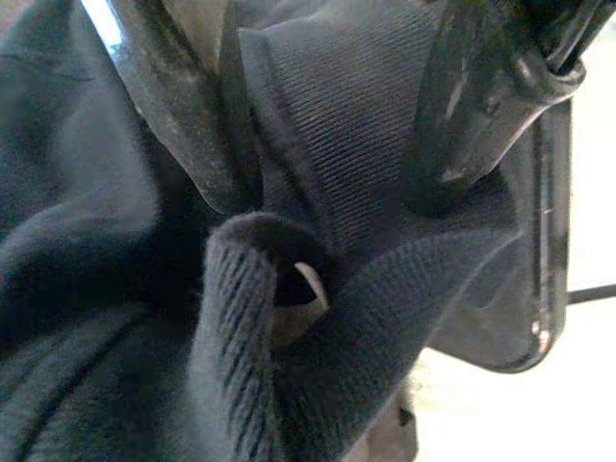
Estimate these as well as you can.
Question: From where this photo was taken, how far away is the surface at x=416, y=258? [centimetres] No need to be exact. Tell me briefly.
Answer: 8cm from the camera.

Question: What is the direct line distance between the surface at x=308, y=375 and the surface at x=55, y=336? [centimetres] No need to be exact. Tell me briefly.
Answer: I get 5cm.

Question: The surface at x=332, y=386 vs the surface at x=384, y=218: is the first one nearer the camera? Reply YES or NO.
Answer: YES

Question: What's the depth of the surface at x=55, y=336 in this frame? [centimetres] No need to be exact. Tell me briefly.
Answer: Depth: 7cm.

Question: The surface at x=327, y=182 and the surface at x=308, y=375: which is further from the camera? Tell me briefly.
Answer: The surface at x=327, y=182 is the farther one.

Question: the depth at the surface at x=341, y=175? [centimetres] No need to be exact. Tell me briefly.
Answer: 10cm, roughly.

